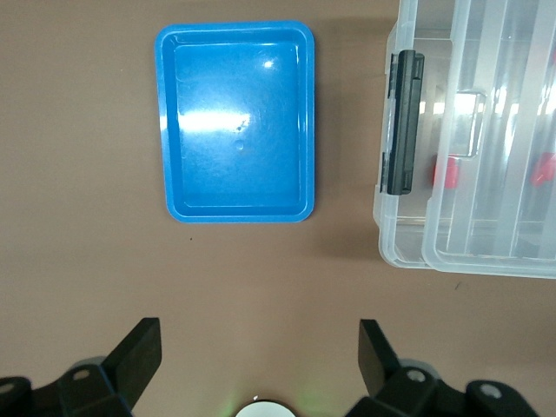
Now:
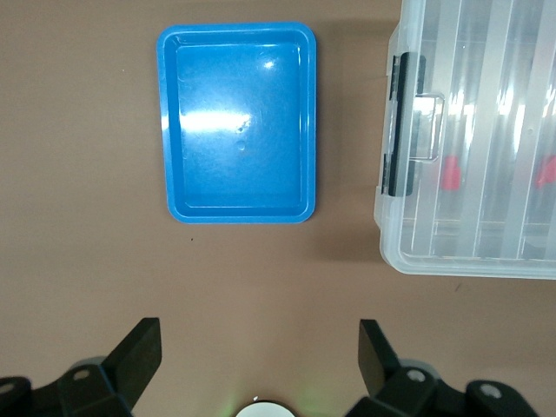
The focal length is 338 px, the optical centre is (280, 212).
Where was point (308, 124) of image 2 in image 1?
[307, 123]
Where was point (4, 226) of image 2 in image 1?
[3, 226]
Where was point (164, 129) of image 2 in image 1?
[163, 129]
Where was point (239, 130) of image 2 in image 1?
[237, 129]
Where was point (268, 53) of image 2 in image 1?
[267, 52]
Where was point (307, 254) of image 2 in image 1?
[307, 254]
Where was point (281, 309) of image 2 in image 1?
[281, 309]
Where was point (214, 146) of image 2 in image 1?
[212, 145]
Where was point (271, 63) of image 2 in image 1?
[269, 62]
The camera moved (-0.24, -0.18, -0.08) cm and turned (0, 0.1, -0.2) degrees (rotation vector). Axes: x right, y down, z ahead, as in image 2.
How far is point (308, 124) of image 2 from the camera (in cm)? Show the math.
In image 1: (307, 123)
Lens distortion: small
Without the rotation = (307, 123) rotated by (0, -0.1, 0.2) degrees = (307, 123)
Disparity in x = 307 − 308 = -1 px, too small to triangulate
Depth by eye ≈ 57.1 cm
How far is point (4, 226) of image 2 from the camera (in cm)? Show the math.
In image 1: (3, 226)
Lens distortion: small
Without the rotation = (3, 226) rotated by (0, -0.1, 0.2) degrees = (2, 225)
Disparity in x = 2 − 4 = -2 px, too small to triangulate
Depth by eye ≈ 65.0 cm
